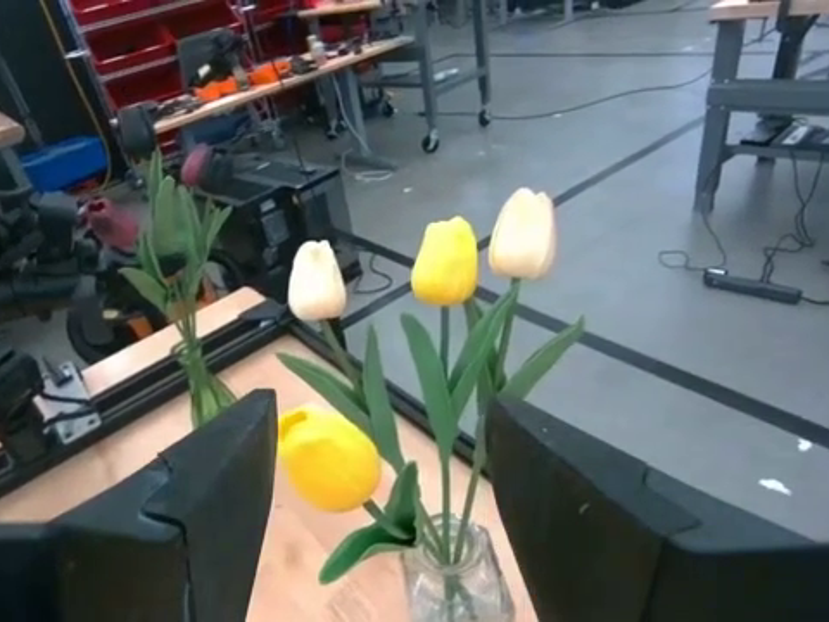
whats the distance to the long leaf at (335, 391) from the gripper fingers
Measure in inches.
8.7 in
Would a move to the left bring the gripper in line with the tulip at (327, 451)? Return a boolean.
true
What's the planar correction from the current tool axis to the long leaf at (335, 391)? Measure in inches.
left 0.4 in, down 4.0 in
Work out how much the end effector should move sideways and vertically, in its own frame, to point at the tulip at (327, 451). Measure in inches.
left 0.5 in, down 2.3 in
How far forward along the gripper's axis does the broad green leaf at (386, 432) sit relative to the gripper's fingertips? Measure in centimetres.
19.0 cm
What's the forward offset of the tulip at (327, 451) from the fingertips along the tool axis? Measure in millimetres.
71 mm
